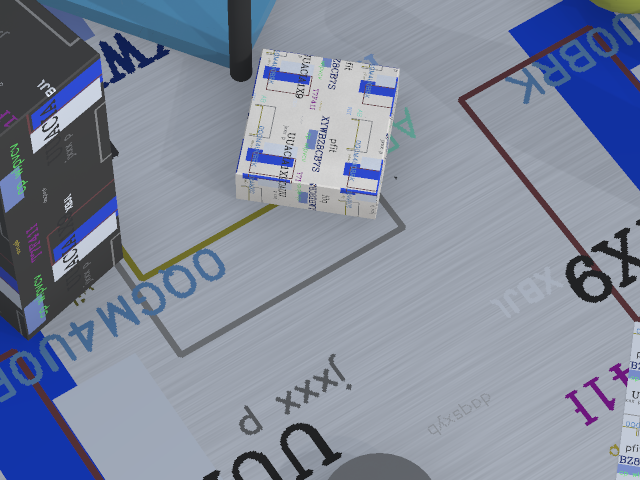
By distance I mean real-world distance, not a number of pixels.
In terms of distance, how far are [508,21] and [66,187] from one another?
315 millimetres

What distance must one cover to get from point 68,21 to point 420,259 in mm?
249

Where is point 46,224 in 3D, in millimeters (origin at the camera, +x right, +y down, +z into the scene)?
(-137, -8, 1299)

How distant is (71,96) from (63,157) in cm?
4.6

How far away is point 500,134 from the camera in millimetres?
1440

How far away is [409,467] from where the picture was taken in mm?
1321

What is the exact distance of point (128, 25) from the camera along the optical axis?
4.797 ft

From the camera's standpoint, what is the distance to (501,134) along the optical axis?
144.0 cm

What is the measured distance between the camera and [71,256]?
134.6cm

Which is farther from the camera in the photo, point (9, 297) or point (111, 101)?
point (111, 101)

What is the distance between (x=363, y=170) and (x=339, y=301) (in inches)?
2.83

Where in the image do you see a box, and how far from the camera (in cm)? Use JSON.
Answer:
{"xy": [317, 133], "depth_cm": 140.6}

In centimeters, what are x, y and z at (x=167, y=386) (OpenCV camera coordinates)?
(-8.0, 7.7, 136.3)

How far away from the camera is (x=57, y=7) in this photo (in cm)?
147.5

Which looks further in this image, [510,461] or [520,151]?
[520,151]

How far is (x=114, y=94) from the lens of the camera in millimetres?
1450

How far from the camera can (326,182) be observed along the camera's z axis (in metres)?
1.39
